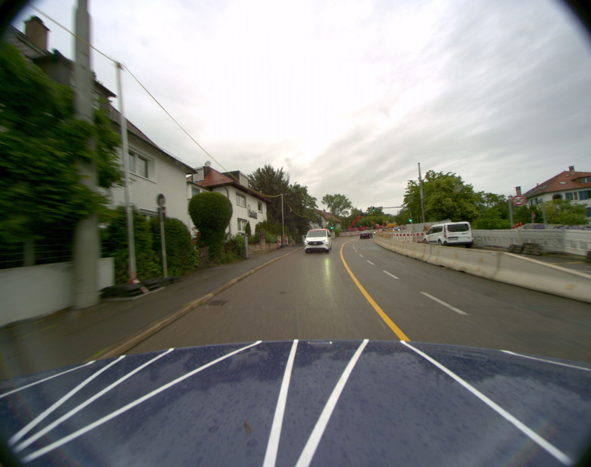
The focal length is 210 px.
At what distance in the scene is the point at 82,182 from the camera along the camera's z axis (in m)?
4.54

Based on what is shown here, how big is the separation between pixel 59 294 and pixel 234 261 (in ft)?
25.8

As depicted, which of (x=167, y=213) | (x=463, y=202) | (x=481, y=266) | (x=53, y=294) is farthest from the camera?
(x=463, y=202)

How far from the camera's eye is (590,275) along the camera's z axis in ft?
21.4

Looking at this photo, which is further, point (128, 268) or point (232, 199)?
point (232, 199)

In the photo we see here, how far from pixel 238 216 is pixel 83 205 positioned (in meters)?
16.3

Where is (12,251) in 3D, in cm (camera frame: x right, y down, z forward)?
(-478, 26, 350)

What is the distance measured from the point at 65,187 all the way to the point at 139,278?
10.5ft

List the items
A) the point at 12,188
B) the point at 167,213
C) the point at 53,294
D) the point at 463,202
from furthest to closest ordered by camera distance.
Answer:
1. the point at 463,202
2. the point at 167,213
3. the point at 53,294
4. the point at 12,188

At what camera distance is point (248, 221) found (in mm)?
22351

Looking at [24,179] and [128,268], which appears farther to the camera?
[128,268]

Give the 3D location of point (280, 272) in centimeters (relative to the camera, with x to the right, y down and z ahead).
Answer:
(-72, 164, 934)

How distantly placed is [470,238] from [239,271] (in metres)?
14.6

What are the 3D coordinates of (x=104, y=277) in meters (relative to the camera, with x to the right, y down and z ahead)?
(-4.91, 1.07, 5.31)

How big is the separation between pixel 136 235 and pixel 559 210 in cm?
6039

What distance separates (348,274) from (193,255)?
6.64 meters

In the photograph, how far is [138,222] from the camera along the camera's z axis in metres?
6.51

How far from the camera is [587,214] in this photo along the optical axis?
123 feet

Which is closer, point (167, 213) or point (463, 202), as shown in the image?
point (167, 213)

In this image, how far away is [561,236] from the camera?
8.93 meters

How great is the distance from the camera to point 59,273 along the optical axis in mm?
4386

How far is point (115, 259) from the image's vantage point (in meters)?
5.73

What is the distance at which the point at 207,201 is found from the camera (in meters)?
9.78
